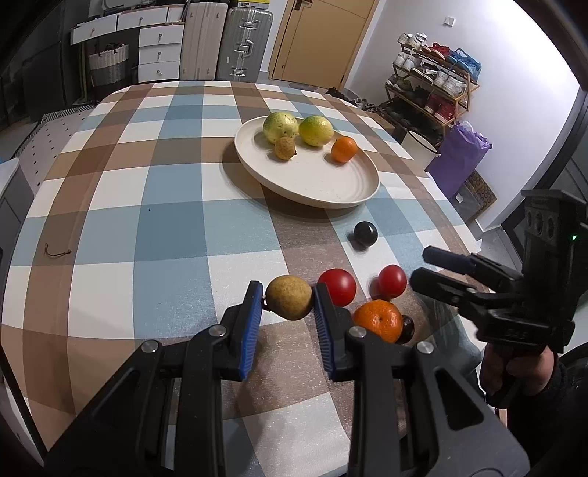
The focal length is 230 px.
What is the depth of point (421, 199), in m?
0.40
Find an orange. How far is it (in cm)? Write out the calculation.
Location: (344, 149)
Edges: (334, 141), (351, 158)
Size in pixels = sqrt((351 - 334)^2 + (158 - 141)^2) = 24 px
True size ≈ 3.9 cm
Distance = focal length * true size / size in pixels = 230 * 3.9 / 24 = 37.4 cm
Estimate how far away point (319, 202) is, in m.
0.25
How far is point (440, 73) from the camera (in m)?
1.13
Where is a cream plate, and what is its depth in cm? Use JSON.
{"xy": [331, 184], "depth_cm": 32.7}
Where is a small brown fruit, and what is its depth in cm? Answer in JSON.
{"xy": [284, 148], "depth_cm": 31.3}
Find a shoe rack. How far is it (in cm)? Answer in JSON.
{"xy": [434, 84], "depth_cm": 122.0}
